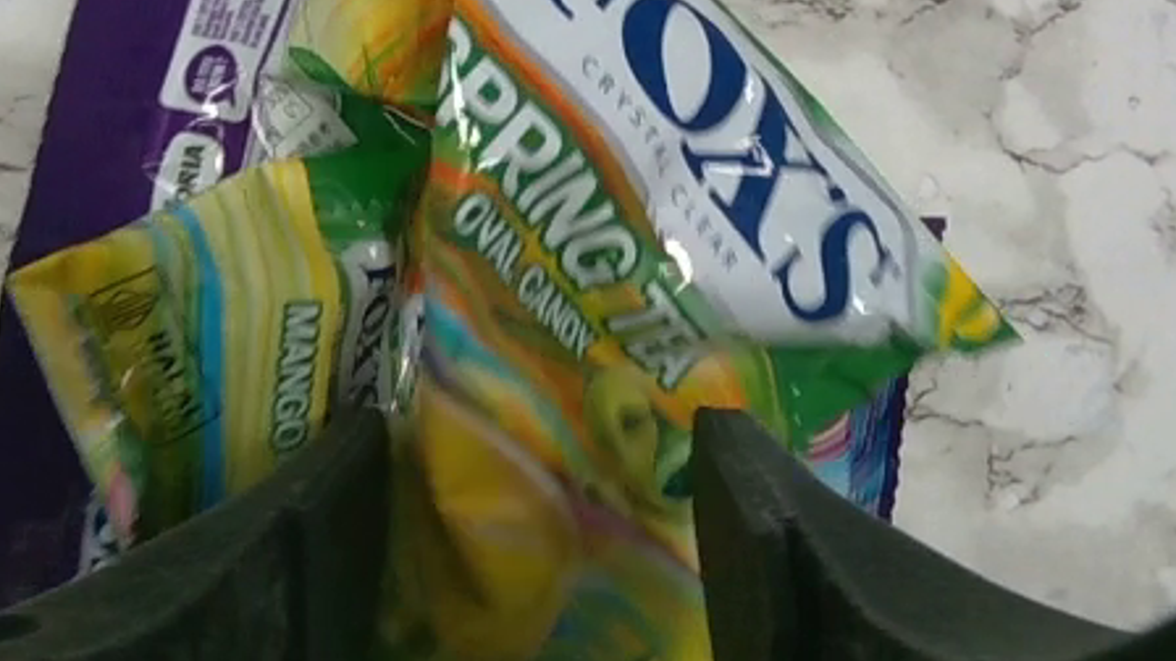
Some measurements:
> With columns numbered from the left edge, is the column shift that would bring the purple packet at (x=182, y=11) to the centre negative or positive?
Positive.
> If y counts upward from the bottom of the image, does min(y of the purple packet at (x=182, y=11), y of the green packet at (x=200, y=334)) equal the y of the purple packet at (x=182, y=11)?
No.
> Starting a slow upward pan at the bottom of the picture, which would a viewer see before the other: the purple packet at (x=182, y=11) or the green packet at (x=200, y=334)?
The green packet.
